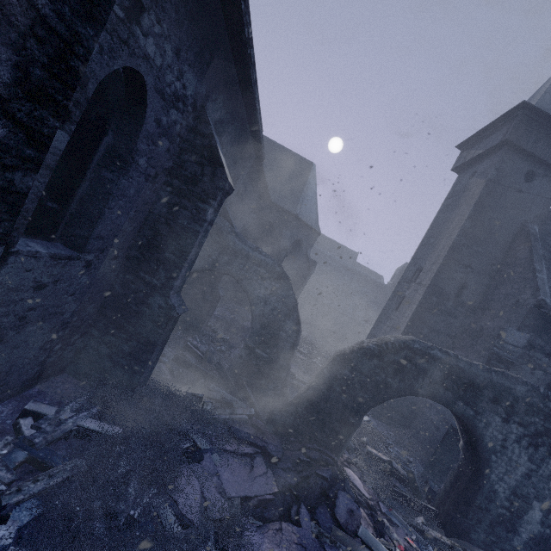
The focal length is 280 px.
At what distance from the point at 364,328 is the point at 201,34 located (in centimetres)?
3237

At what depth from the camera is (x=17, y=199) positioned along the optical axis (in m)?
1.71

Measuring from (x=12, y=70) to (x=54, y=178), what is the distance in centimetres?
282

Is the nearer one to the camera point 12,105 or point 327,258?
point 12,105

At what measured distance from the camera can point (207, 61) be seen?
4.80 m

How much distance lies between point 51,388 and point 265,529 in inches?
175

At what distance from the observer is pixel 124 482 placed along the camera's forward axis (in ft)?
13.0

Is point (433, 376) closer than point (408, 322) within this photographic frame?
Yes

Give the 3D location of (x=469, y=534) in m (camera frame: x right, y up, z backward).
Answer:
(4.49, -5.98, -6.37)

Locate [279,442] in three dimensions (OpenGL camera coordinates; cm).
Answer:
(9, -396, -655)

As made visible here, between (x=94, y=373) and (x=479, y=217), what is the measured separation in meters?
15.4

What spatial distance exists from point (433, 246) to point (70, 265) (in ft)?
49.1

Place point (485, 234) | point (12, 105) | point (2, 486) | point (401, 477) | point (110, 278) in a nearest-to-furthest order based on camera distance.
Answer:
point (12, 105) → point (2, 486) → point (110, 278) → point (401, 477) → point (485, 234)

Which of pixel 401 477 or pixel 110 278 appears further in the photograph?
pixel 401 477

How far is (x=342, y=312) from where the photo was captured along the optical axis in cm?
3259

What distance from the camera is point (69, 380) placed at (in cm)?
547

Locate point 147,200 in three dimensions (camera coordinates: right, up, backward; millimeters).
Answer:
(-2424, 1428, -5223)

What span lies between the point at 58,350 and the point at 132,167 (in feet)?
11.7

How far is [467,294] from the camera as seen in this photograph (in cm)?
1252

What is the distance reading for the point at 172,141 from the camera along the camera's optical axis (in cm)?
502

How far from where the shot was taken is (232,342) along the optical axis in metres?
11.5

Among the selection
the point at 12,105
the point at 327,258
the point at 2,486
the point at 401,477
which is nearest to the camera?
the point at 12,105

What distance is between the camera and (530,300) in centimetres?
1019
